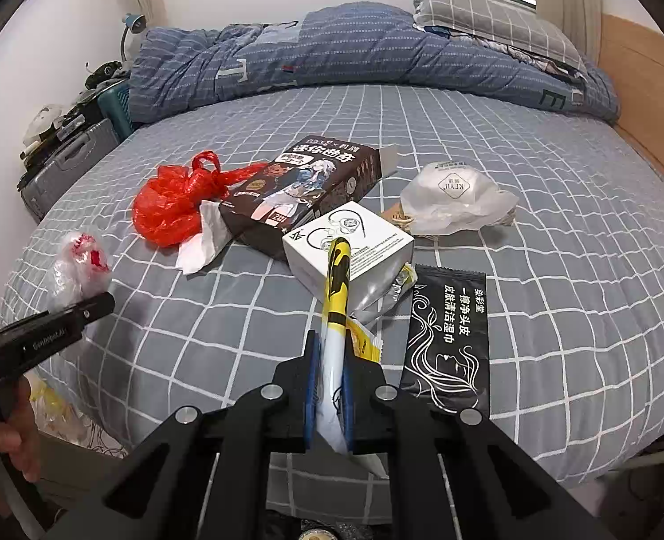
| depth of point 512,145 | 382 mm |
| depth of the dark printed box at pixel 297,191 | 230 mm |
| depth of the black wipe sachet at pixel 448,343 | 164 mm |
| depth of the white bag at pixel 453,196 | 236 mm |
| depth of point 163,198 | 243 mm |
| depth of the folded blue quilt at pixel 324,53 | 636 mm |
